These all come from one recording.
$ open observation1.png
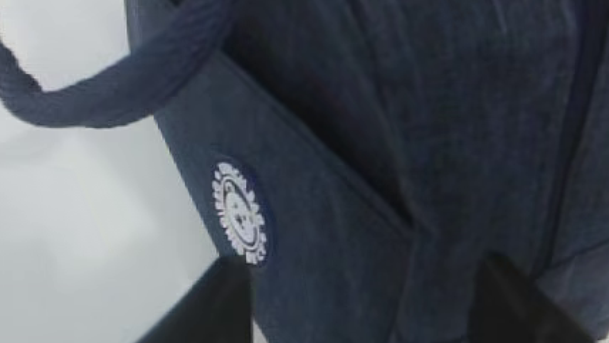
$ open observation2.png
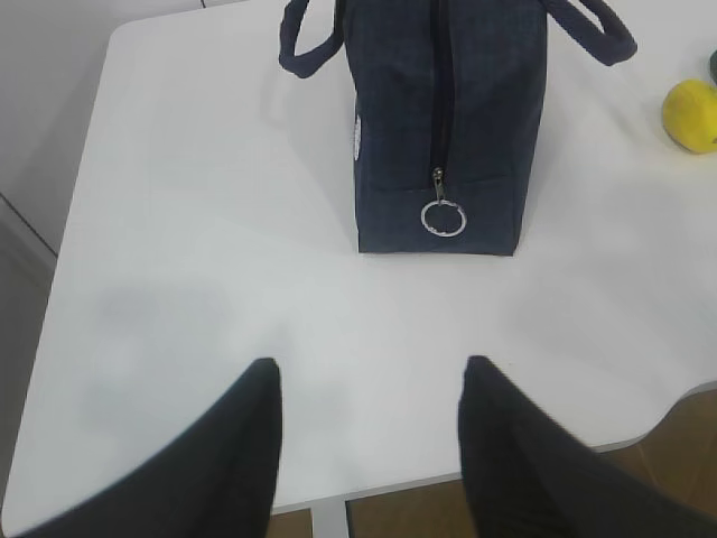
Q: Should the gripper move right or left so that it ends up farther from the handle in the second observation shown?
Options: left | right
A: left
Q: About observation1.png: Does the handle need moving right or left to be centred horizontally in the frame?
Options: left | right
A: right
